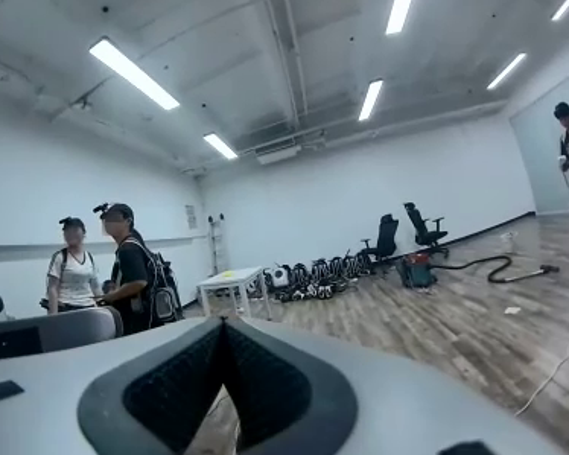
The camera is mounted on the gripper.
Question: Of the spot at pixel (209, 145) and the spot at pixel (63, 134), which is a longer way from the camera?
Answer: The spot at pixel (209, 145).

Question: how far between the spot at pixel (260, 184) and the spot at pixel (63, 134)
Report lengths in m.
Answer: 4.21 meters.

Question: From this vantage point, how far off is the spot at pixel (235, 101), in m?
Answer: 3.43 meters.

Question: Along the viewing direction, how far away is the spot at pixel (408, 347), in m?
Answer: 1.85 meters.

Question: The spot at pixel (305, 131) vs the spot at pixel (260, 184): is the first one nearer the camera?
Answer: Yep.

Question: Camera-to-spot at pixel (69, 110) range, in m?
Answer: 1.74 meters.

